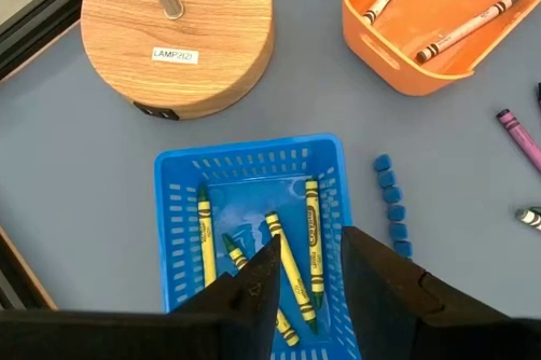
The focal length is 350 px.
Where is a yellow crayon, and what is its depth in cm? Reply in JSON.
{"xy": [272, 217], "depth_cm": 25.2}
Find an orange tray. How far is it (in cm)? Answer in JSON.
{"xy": [428, 10], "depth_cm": 26.6}
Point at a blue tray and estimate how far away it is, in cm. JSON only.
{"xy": [255, 172], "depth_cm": 24.8}
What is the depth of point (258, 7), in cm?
24.2
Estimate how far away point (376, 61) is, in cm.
24.0
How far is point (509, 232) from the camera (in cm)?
24.9
